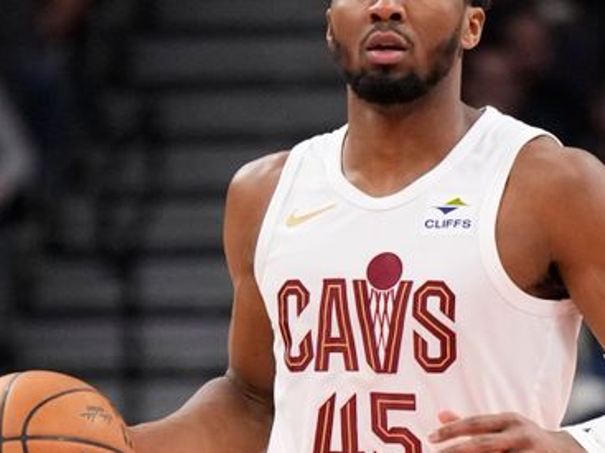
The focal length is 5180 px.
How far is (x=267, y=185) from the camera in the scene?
32.6ft

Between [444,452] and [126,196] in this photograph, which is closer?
[444,452]

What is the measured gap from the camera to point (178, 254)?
23987 millimetres

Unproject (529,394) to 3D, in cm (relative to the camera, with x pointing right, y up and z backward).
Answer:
(41, -30, -932)

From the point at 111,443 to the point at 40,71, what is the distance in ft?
46.5

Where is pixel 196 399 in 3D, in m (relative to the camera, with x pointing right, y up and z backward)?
(-0.21, -0.34, -10.20)

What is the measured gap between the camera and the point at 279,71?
25.1 metres

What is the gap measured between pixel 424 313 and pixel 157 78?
16.1 meters

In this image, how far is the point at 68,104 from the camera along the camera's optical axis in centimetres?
2385

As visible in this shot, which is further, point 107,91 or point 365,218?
point 107,91

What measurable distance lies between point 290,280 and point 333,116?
14861 millimetres

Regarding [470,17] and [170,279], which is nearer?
[470,17]

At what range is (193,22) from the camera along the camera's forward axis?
84.0 ft

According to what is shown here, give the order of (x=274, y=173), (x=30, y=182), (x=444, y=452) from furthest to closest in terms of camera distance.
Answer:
(x=30, y=182) > (x=274, y=173) > (x=444, y=452)

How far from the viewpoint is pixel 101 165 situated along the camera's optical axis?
938 inches

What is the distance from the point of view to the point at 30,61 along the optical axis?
2369 centimetres

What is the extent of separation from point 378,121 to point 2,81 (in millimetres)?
14039

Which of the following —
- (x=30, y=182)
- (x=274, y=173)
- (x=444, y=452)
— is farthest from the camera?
(x=30, y=182)

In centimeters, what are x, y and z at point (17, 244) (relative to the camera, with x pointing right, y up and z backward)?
(-127, -8, -2303)

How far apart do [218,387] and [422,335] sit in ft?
3.77

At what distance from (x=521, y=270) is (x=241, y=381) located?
45.7 inches

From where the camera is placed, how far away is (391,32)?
30.8 ft

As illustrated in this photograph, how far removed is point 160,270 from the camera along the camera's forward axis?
2382 cm
